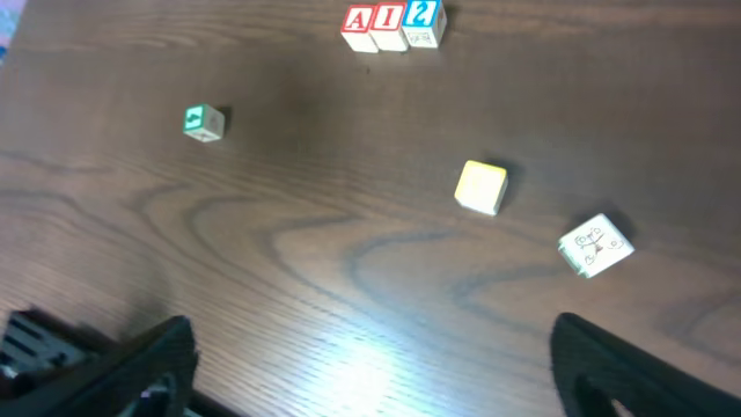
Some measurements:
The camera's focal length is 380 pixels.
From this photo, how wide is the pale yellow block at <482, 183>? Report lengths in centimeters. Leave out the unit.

3.1

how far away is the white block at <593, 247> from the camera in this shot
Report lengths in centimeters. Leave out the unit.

23.6

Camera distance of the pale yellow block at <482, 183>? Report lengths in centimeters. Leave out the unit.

26.9

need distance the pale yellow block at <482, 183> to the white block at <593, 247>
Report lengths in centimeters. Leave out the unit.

8.1

